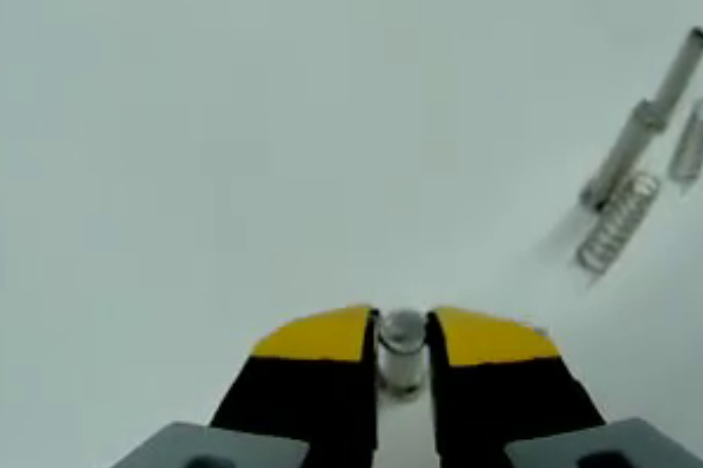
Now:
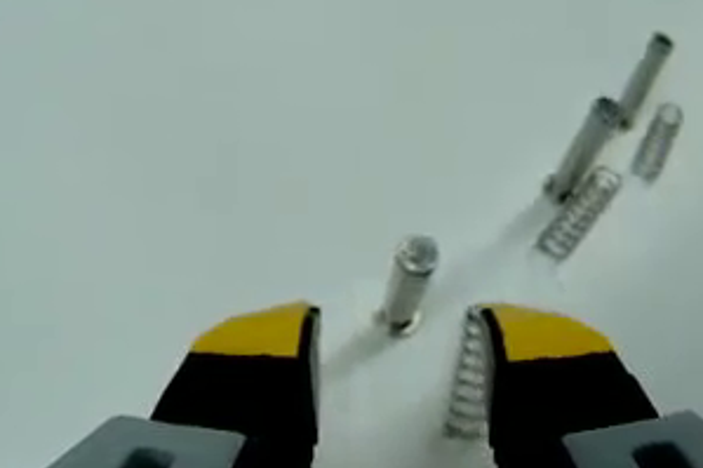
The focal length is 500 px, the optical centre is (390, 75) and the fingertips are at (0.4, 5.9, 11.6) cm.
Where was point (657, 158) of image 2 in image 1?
[694, 159]
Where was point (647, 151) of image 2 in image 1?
[685, 152]
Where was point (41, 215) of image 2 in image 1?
[55, 233]
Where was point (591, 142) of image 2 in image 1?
[630, 147]
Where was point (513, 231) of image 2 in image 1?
[550, 244]
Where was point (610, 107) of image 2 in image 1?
[649, 109]
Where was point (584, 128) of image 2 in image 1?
[623, 133]
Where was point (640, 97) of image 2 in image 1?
[676, 96]
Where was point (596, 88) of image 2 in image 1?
[628, 86]
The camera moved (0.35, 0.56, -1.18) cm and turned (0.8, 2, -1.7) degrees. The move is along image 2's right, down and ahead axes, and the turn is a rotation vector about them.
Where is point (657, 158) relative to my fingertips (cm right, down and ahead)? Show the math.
In image 1: (694, 159)
Lens distortion: too large to triangulate
Estimated depth: about 22.6 cm
Right of the camera: about 13.5 cm
Down from the camera: about 4.2 cm
From the fingertips = (right, down, depth) - fingertips = (13.5, 4.2, 22.6) - (0.4, 5.9, 11.6) = (13.1, -1.7, 11.0) cm
Between the fingers? no
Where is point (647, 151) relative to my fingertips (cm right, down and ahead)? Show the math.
In image 1: (685, 152)
Lens distortion: too large to triangulate
Estimated depth: about 22.9 cm
Right of the camera: about 13.1 cm
Down from the camera: about 3.9 cm
From the fingertips = (right, down, depth) - fingertips = (13.1, 3.9, 22.9) - (0.4, 5.9, 11.6) = (12.7, -2.0, 11.3) cm
Between the fingers? no
